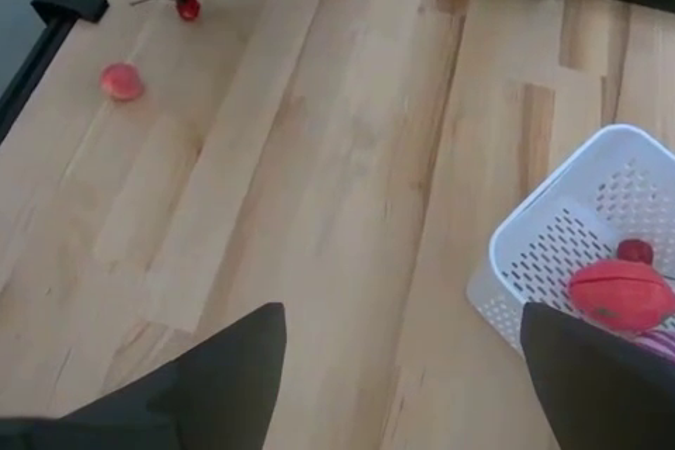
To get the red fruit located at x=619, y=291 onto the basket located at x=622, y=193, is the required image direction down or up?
up
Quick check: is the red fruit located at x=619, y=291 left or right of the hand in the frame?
right
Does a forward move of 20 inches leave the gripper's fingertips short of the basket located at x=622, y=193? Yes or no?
No.
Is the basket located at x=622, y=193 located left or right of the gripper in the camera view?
right
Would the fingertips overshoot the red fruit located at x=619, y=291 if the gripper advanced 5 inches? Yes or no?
No.
